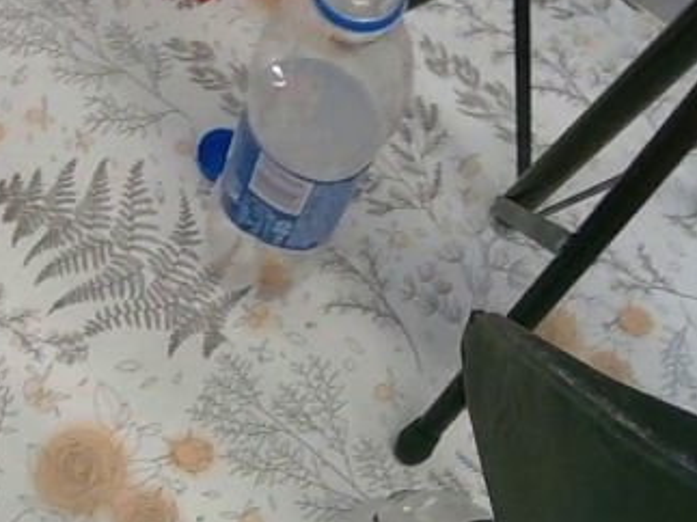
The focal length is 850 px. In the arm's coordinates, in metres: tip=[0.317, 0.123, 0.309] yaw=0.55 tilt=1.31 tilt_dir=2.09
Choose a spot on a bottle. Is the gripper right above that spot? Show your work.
Bottle: pixel (329, 89)
Where the gripper would land: (158, 512)
Gap right in the image: about 0.047 m
Gap up in the image: about 0.123 m
Image right, in the arm's axes = (cos(yaw), sin(yaw)) = (cos(0.55), sin(0.55)) = (0.853, 0.523)
Image up, in the arm's axes = (-sin(yaw), cos(yaw)) = (-0.523, 0.853)
Move = gap right * image right + gap up * image up = 0.047 * (0.853, 0.523) + 0.123 * (-0.523, 0.853) = (-0.024, 0.130) m
Target = tip + move = (0.317, 0.123) + (-0.024, 0.130) = (0.293, 0.253) m
Length of the move = sqrt((-0.024)^2 + 0.130^2) = 0.132 m
Lined up (within 0.02 m)? 0.132 >= 0.02, so no
